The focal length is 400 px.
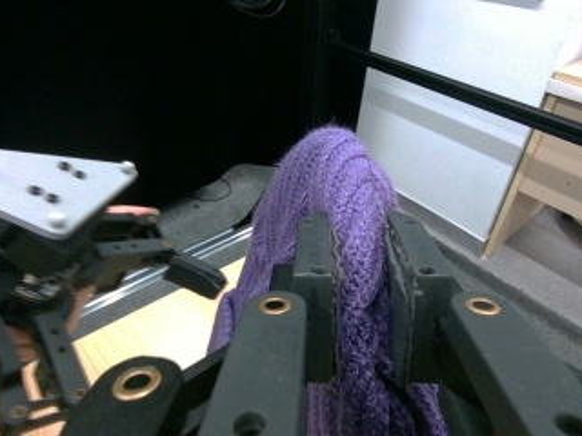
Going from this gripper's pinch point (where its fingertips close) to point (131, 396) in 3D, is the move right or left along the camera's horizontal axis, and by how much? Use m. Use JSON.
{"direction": "left", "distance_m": 0.040}

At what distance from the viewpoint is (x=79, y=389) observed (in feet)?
0.61

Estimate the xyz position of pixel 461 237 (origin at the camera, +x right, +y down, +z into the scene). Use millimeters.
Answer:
(684, 77, 1535)

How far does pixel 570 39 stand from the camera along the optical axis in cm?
103.5

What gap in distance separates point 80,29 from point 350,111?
0.86 meters

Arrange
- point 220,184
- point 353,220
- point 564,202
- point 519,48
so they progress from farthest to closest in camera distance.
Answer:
1. point 220,184
2. point 564,202
3. point 519,48
4. point 353,220

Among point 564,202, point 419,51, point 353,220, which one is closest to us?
point 353,220

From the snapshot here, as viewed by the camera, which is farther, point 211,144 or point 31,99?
point 211,144

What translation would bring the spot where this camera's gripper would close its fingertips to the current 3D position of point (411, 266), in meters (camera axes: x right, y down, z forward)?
(0.007, 0.003, -0.032)

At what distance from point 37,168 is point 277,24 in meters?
1.49

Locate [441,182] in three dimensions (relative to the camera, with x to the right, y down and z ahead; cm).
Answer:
(59.8, -14.1, 152.8)

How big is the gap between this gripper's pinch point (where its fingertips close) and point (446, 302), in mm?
39

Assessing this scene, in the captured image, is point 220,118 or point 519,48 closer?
point 519,48

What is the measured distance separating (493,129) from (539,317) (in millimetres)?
649

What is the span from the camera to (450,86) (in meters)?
1.04

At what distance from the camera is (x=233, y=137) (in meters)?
1.70

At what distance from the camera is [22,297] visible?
19.8 centimetres

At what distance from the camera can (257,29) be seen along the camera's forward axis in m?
1.46

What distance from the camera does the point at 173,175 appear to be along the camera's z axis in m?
1.61

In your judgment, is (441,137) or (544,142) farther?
(441,137)

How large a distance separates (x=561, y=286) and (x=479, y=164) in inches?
21.37

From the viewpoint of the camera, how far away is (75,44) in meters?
1.14

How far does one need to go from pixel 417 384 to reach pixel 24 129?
1.38 m

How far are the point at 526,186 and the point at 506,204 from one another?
0.10 meters

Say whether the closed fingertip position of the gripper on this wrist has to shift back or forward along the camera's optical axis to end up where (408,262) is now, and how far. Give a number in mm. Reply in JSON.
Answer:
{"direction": "back", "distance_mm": 30}

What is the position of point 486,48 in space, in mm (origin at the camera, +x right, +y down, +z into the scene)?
(613, -534, 1186)

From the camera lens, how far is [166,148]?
152.1 cm
